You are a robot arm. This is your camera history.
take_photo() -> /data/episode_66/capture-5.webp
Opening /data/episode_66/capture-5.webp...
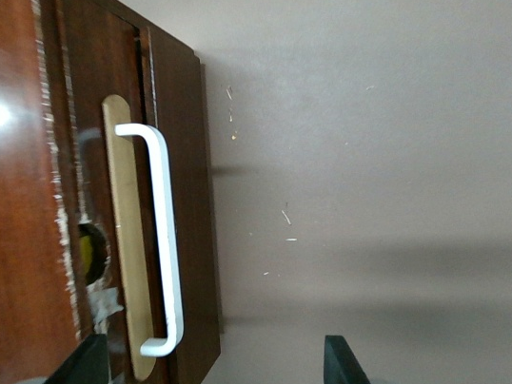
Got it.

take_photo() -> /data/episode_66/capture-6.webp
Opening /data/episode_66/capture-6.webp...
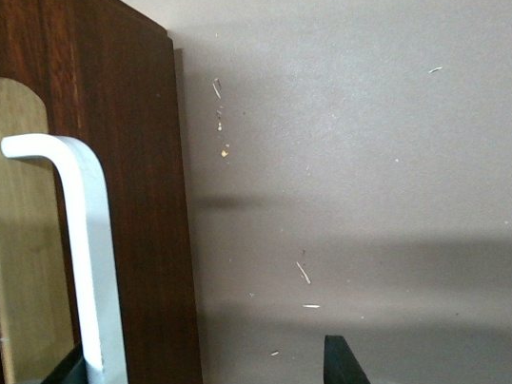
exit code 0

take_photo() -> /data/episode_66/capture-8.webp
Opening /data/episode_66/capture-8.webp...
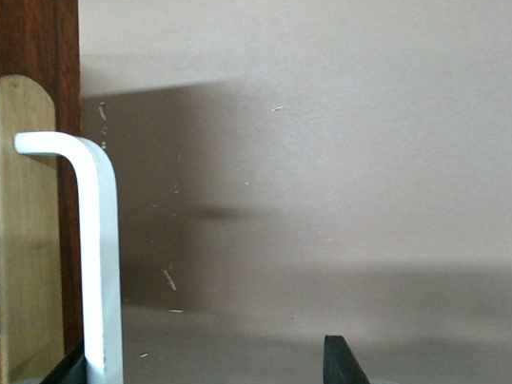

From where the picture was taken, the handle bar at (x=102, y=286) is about 11.9 centimeters away.
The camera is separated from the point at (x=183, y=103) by 27.0 centimeters.
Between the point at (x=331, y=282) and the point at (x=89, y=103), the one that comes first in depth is the point at (x=331, y=282).
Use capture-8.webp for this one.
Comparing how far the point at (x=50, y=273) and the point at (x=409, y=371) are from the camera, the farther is the point at (x=409, y=371).
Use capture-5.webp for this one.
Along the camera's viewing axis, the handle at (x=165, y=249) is 24.2 centimeters out.
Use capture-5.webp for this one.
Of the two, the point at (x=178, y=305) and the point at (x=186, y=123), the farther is the point at (x=186, y=123).
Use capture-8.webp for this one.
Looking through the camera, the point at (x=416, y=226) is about 23.7 centimeters away.
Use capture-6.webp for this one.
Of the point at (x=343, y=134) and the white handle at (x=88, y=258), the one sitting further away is the point at (x=343, y=134).
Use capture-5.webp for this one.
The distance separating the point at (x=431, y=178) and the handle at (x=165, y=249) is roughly 25.0 centimeters.
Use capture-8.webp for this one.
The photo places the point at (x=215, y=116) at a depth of 26.5 centimeters.
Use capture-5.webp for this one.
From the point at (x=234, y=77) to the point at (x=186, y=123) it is 7.9 centimeters.
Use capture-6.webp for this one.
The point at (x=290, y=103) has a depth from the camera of 24.4 centimeters.
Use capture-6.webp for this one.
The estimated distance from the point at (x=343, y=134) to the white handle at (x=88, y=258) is 17.0 centimeters.
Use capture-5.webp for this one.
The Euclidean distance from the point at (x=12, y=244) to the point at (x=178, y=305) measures 11.2 centimeters.
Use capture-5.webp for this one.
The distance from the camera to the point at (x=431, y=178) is 34.6 centimeters.
